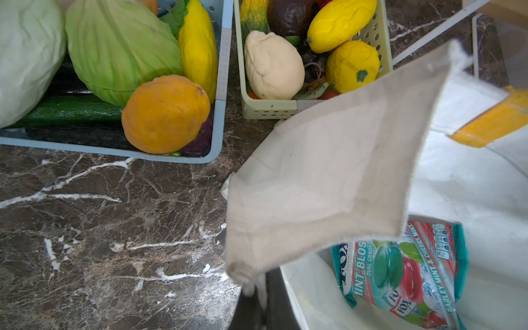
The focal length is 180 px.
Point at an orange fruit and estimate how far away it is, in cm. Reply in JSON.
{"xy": [165, 114], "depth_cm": 16.0}
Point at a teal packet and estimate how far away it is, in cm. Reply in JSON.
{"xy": [400, 271], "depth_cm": 22.2}
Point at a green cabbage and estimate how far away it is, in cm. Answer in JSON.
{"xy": [120, 51], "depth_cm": 16.1}
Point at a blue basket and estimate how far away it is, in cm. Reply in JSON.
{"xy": [219, 85], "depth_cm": 20.2}
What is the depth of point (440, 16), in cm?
39.5
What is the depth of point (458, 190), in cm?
18.0
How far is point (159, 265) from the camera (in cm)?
25.2
